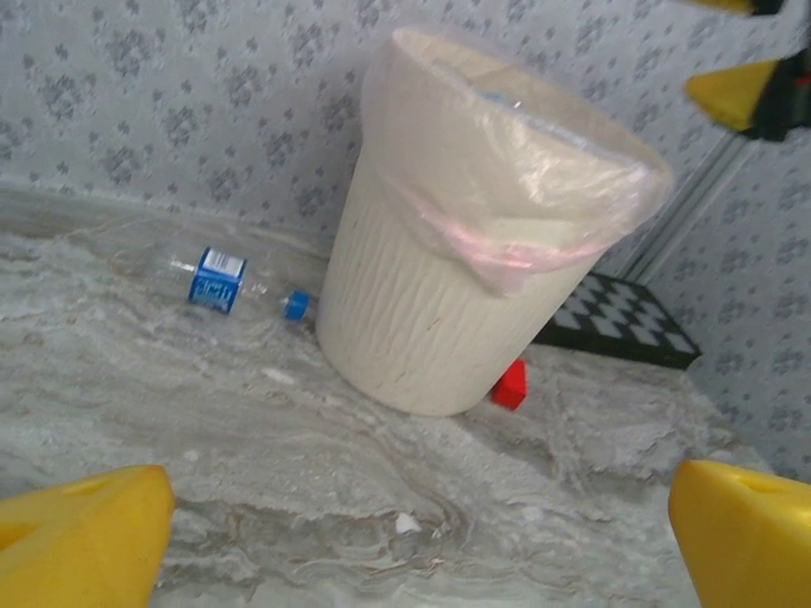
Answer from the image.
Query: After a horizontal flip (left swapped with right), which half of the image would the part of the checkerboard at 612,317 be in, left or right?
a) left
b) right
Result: a) left
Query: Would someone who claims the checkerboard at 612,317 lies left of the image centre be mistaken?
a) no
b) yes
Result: b) yes
